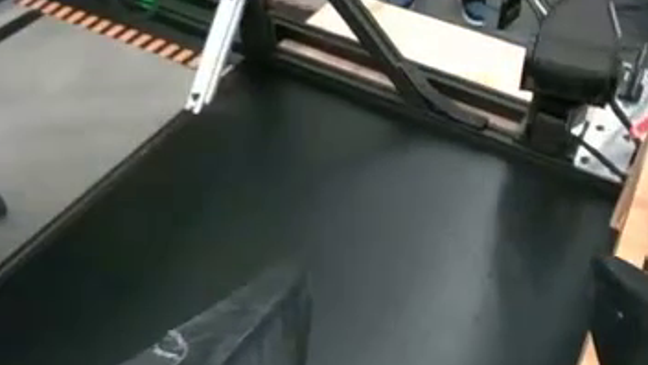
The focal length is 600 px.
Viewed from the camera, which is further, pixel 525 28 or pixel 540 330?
pixel 525 28

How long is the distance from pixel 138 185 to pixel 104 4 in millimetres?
350

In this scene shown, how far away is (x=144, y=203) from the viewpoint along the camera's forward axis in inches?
24.12

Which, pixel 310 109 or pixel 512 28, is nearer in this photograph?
pixel 310 109

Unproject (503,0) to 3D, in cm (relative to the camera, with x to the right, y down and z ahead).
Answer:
(53.5, -53.9, 172.3)

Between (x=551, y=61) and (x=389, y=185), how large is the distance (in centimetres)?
19.9

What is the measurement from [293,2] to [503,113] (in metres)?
0.316

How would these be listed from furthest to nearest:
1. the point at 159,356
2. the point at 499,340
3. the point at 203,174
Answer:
the point at 203,174
the point at 499,340
the point at 159,356

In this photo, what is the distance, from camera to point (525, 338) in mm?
480

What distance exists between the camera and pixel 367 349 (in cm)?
48.7

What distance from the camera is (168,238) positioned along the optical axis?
0.582 m

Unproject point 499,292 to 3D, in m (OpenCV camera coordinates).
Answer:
(0.155, 0.096, 0.511)

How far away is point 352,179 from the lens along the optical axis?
2.013 ft

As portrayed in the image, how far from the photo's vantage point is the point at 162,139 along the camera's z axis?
0.673m

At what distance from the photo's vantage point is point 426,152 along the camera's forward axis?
63.2 centimetres

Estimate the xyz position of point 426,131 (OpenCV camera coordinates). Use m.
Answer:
(0.114, -0.056, 0.654)

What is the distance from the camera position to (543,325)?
48.6 cm

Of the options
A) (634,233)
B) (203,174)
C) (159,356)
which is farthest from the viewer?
(203,174)

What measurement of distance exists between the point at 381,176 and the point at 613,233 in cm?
23.5

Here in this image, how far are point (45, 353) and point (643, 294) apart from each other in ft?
1.707

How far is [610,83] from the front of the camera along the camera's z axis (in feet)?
1.633

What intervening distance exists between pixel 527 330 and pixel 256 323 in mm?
456

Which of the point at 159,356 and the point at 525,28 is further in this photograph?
the point at 525,28
